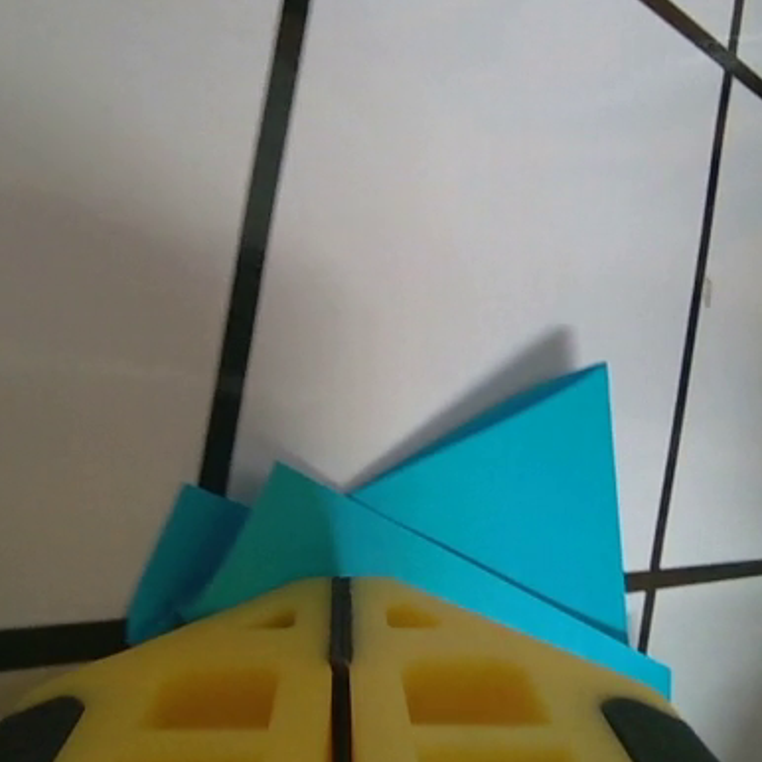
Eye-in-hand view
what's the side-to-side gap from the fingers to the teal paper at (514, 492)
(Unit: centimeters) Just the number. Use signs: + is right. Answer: 2.6
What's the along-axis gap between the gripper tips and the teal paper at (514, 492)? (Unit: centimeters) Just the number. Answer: 2.3
